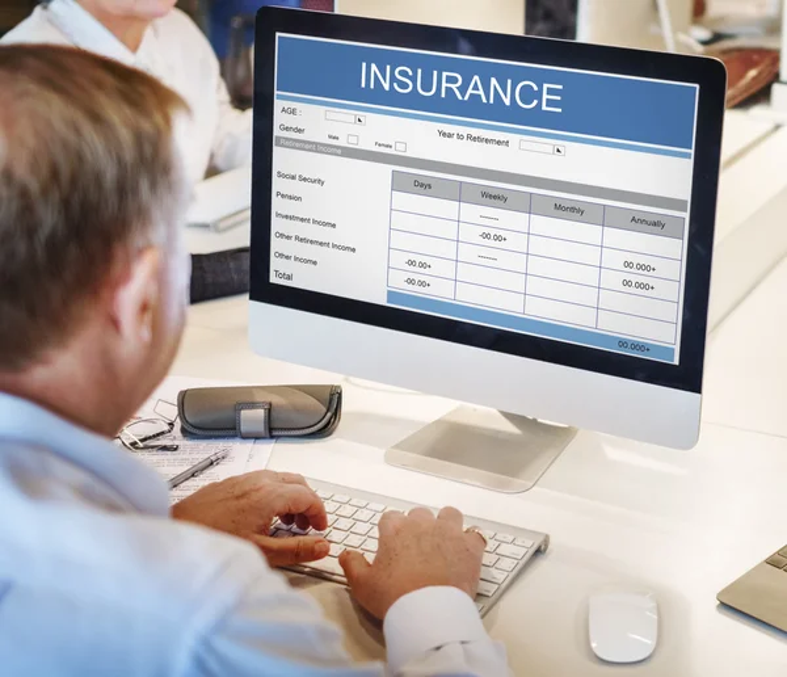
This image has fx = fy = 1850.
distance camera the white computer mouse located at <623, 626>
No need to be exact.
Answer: 159 cm
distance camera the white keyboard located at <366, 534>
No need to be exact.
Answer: 172 cm
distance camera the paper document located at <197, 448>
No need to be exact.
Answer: 191 cm
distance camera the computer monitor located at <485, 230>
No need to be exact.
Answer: 179 cm
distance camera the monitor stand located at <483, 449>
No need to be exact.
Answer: 190 cm
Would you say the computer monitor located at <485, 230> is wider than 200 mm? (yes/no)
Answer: yes
